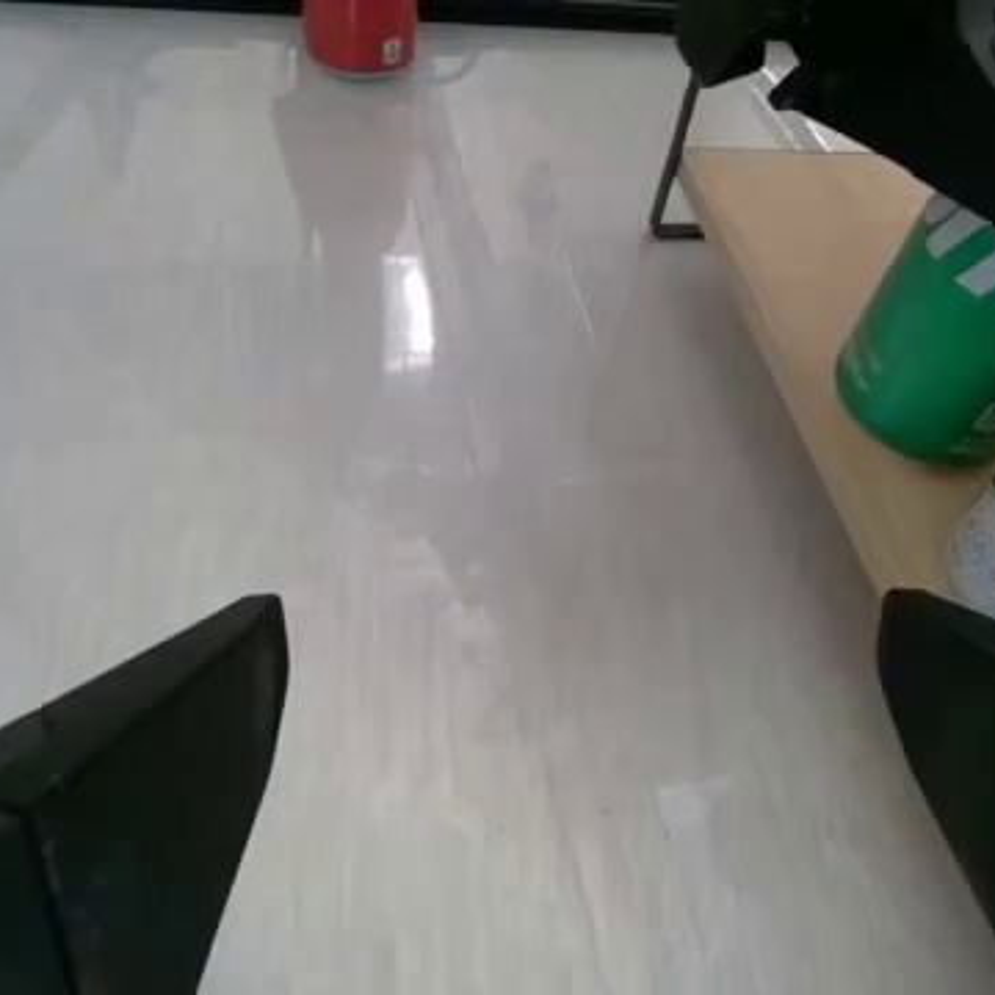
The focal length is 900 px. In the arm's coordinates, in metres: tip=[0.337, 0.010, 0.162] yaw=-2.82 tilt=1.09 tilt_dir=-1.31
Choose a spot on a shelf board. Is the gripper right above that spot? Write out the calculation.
Shelf board: pixel (802, 216)
Spot straight below the gripper: (476, 986)
Offset right in the picture ≈ 0.139 m
Offset up in the picture ≈ 0.303 m
Picture right, in the arm's axes = (cos(yaw), sin(yaw)) = (cos(-2.82), sin(-2.82)) = (-0.949, -0.316)
Picture up, in the arm's axes = (-sin(yaw), cos(yaw)) = (0.316, -0.949)
Move = offset right × picture right + offset up × picture up = 0.139 × (-0.949, -0.316) + 0.303 × (0.316, -0.949) = (-0.036, -0.331) m
Target = tip + move = (0.337, 0.010) + (-0.036, -0.331) = (0.301, -0.321) m
Length of the move = √((-0.036)² + (-0.331)²) = 0.333 m
Lined up (within 0.02 m)? 0.333 ≥ 0.02, so no
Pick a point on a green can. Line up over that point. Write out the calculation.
Green can: pixel (988, 313)
Spot straight below the gripper: (476, 986)
Offset right in the picture ≈ 0.139 m
Offset up in the picture ≈ 0.154 m
Picture right, in the arm's axes = (cos(yaw), sin(yaw)) = (cos(-2.82), sin(-2.82)) = (-0.949, -0.316)
Picture up, in the arm's axes = (-sin(yaw), cos(yaw)) = (0.316, -0.949)
Move = offset right × picture right + offset up × picture up = 0.139 × (-0.949, -0.316) + 0.154 × (0.316, -0.949) = (-0.083, -0.190) m
Target = tip + move = (0.337, 0.010) + (-0.083, -0.190) = (0.254, -0.180) m
Length of the move = √((-0.083)² + (-0.190)²) = 0.207 m
Already lined up (within 0.02 m)? 0.207 ≥ 0.02, so no
